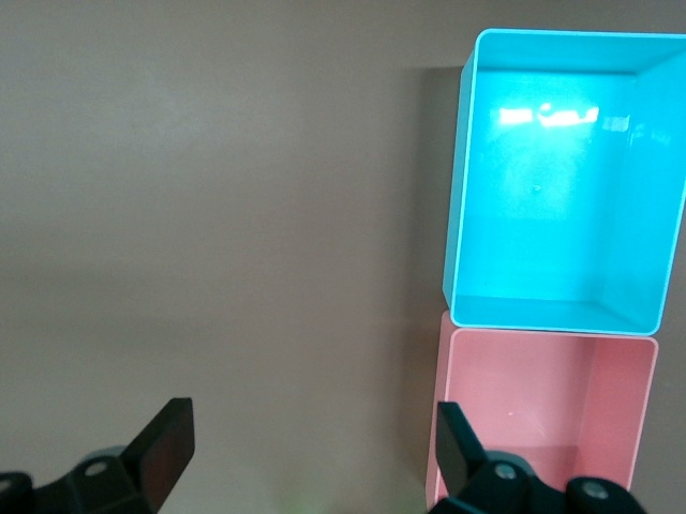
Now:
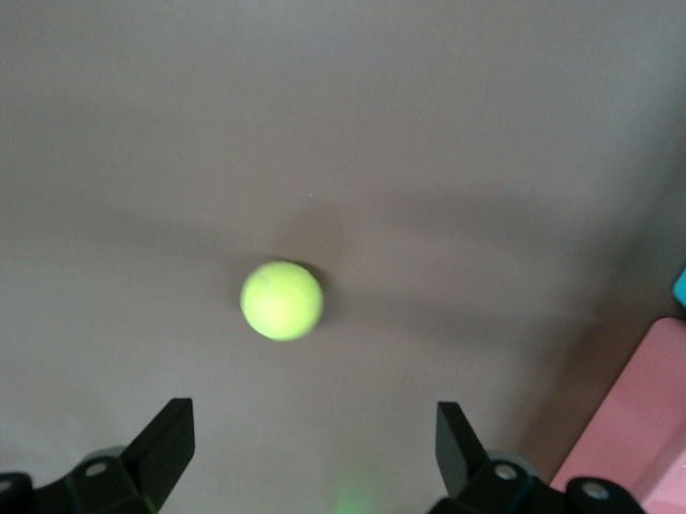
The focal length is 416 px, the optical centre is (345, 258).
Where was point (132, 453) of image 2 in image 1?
on the gripper
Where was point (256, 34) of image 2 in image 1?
[168, 196]
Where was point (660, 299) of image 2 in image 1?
[439, 298]
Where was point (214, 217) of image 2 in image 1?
[161, 302]
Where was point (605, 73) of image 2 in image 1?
[354, 181]
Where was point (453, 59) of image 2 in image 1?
[274, 189]
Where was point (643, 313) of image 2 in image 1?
[434, 310]
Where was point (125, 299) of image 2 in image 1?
[111, 368]
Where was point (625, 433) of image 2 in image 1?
[440, 389]
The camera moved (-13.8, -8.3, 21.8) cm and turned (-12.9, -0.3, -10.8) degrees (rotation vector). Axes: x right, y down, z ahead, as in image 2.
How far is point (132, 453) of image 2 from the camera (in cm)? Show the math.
Same point in image 1: it moves with the camera, so can't triangulate
Depth by eye ≈ 11.4 cm
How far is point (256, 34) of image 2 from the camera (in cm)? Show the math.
Same point in image 1: (168, 196)
Lens distortion: small
With the camera's turn undone = (168, 196) rotated by (12.9, 0.3, 10.8) degrees = (183, 61)
Parallax in x = 183 − 256 = -73 px
Pixels from centre = 183 − 345 = -162 px
Depth = (focal length × move right − pixels from centre × move ahead) ÷ parallax = (416 × (-13.8) − (-162) × 21.8) ÷ (-73) = (-5740.8 − (-3531.6)) ÷ (-73) = -2209.2 ÷ (-73) = 30.3 cm
